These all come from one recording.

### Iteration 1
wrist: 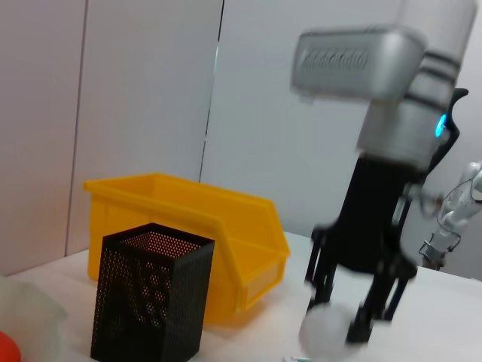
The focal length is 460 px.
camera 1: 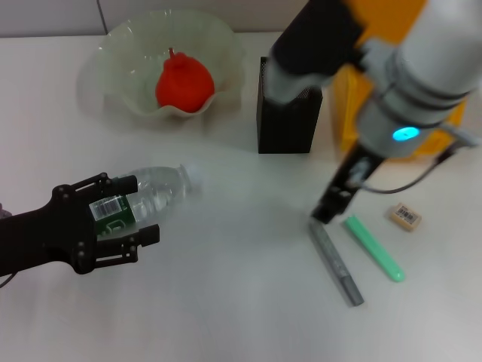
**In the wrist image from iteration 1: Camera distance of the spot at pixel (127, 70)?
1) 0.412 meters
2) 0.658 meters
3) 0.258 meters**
2

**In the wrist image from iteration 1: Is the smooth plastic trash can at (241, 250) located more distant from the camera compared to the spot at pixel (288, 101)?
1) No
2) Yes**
1


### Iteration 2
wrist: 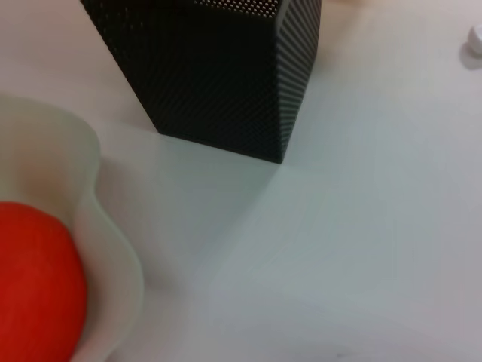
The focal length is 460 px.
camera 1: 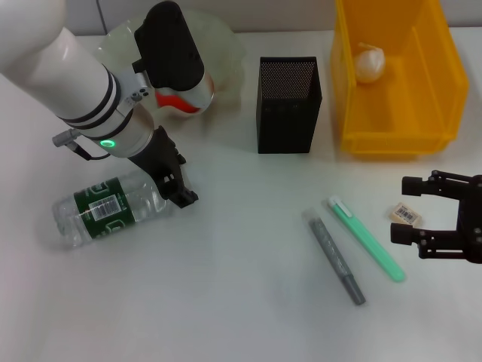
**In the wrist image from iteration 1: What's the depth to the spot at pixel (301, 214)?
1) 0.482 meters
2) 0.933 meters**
2

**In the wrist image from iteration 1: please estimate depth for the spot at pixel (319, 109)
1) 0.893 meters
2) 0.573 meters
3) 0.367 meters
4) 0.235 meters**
1

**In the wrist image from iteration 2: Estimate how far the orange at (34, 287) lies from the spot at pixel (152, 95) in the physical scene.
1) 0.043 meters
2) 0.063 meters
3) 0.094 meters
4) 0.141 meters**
3

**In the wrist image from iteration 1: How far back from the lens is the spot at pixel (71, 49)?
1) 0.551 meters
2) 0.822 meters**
1

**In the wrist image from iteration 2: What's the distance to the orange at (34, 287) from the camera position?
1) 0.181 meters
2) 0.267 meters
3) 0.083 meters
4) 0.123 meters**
1

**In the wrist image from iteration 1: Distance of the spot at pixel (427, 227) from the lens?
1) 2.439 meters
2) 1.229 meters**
1

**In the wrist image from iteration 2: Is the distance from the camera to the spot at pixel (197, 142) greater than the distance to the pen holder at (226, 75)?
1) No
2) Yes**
2

